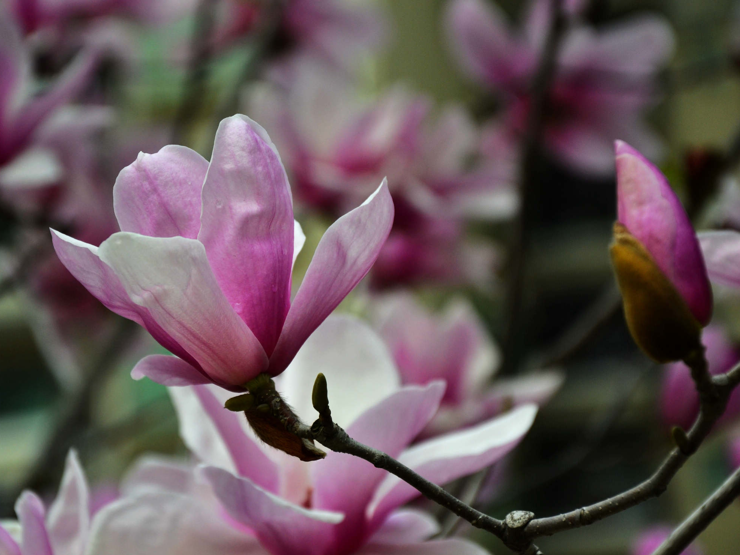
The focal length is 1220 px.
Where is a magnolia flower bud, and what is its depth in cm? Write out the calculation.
Position in the image: (658, 261)
Endpoints: (632, 147), (679, 358)
Size in pixels = sqrt((679 - 632)^2 + (358 - 147)^2) = 216 px
Physical size ≈ 5.4 cm
Depth = focal length * physical size / size in pixels = 1220 * 5.4 / 216 = 30.5 cm
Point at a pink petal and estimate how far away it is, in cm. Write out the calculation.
Position in the image: (250, 227)
Endpoints: (236, 117), (269, 354)
Size in pixels = sqrt((269 - 236)^2 + (354 - 117)^2) = 239 px
Physical size ≈ 5.9 cm
Depth = focal length * physical size / size in pixels = 1220 * 5.9 / 239 = 30.1 cm
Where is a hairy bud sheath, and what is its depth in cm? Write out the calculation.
Position in the image: (652, 303)
Endpoints: (614, 225), (681, 358)
Size in pixels = sqrt((681 - 614)^2 + (358 - 225)^2) = 149 px
Physical size ≈ 3.6 cm
Depth = focal length * physical size / size in pixels = 1220 * 3.6 / 149 = 29.5 cm
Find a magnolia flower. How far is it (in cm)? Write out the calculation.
Position in the image: (221, 260)
Endpoints: (66, 265), (379, 249)
Size in pixels = sqrt((379 - 66)^2 + (265 - 249)^2) = 313 px
Physical size ≈ 7.7 cm
Depth = focal length * physical size / size in pixels = 1220 * 7.7 / 313 = 30.0 cm
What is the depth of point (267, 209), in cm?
29.8
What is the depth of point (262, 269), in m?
0.302
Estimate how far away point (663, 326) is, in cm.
29.8
